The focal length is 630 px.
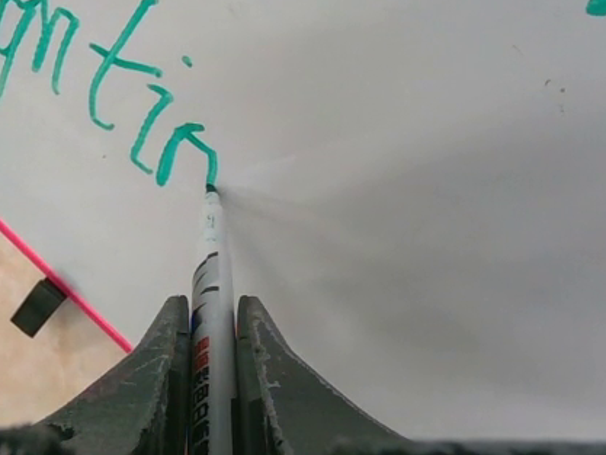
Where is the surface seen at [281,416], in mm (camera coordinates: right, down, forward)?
(-3, 23, 78)

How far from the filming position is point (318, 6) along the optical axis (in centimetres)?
14.6

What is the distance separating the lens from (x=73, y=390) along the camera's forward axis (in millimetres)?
287

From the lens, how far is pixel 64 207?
0.233 metres

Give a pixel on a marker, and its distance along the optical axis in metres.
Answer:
(208, 255), 0.156 metres

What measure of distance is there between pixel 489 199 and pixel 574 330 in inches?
1.56

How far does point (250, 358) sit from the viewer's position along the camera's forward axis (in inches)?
3.91

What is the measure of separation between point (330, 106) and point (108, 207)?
0.101 meters

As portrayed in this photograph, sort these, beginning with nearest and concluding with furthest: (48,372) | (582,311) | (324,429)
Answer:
1. (324,429)
2. (582,311)
3. (48,372)

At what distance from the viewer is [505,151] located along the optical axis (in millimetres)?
145

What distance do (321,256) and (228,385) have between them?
83 millimetres

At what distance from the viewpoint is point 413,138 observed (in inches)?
6.03

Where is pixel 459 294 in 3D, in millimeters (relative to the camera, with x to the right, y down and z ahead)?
(41, 18, 170)

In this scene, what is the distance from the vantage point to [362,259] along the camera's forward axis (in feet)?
0.589

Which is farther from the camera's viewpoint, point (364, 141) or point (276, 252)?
point (276, 252)

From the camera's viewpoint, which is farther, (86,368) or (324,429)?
(86,368)

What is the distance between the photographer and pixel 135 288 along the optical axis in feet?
0.783
